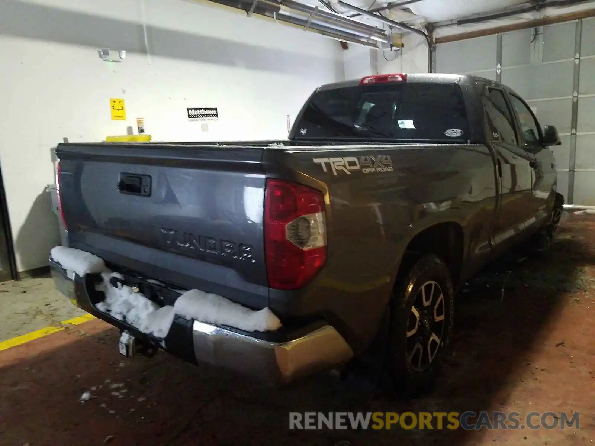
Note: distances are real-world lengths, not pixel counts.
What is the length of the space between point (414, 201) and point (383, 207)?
0.80ft

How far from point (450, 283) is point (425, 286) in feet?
0.93

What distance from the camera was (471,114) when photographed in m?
2.86

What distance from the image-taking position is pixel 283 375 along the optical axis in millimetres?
1472

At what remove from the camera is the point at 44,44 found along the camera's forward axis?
190 inches

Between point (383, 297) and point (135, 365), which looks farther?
point (135, 365)

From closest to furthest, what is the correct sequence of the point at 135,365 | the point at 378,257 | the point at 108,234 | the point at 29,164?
the point at 378,257 < the point at 108,234 < the point at 135,365 < the point at 29,164

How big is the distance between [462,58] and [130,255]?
8.15 meters

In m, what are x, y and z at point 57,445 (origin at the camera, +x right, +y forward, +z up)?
(-1.13, 2.07, -1.05)

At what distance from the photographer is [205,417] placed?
2.23 meters

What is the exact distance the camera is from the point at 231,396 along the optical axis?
2.40 metres

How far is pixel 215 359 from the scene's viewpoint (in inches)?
62.3

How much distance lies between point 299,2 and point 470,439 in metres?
5.69

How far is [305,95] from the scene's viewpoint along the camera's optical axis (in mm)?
8492

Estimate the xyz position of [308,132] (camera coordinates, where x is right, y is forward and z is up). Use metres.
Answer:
(0.09, 3.56, 0.73)

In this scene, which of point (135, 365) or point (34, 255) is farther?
point (34, 255)

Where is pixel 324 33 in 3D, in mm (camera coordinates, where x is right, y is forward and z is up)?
(431, 6910, 2986)

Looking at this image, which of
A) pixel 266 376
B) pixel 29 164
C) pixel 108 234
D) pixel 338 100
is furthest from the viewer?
pixel 29 164

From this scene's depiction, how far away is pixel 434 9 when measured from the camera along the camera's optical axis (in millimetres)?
7039

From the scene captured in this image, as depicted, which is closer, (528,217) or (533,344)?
(533,344)

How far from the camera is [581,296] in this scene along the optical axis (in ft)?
12.0

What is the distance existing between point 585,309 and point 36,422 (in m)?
3.75

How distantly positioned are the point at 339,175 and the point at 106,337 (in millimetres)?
2445
